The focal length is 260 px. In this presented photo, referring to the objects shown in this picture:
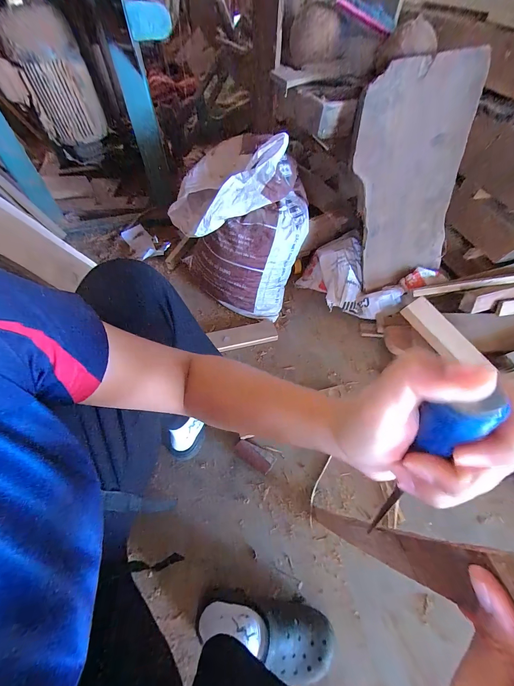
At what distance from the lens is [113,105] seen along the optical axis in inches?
39.59

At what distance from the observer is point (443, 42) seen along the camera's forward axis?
0.675m

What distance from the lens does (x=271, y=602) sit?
527mm

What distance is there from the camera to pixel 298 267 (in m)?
1.019

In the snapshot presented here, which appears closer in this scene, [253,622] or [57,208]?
[253,622]

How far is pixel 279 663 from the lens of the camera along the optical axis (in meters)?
0.438

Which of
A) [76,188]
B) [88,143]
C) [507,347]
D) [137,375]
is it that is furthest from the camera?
[76,188]

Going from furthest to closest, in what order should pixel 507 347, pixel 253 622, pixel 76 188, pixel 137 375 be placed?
pixel 76 188, pixel 507 347, pixel 253 622, pixel 137 375

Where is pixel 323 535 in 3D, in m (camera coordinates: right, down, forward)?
(0.148, 0.425, 0.582)

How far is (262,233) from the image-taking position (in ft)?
2.469

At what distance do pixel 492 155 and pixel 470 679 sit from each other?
43.72 inches

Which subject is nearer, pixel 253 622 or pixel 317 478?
pixel 253 622

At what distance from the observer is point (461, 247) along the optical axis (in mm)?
882

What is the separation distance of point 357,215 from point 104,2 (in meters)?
0.852

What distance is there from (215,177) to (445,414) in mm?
843

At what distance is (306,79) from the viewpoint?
62.4 centimetres

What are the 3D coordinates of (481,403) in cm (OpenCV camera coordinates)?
(9.3, 2.5, 10.9)

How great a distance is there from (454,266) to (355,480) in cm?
78.9

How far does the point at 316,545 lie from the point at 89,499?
1.752 feet

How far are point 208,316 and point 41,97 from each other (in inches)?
33.45

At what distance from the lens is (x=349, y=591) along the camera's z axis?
0.535 metres

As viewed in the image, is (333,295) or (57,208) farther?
(57,208)

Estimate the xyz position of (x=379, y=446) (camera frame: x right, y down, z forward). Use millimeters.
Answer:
(67, 57, 144)
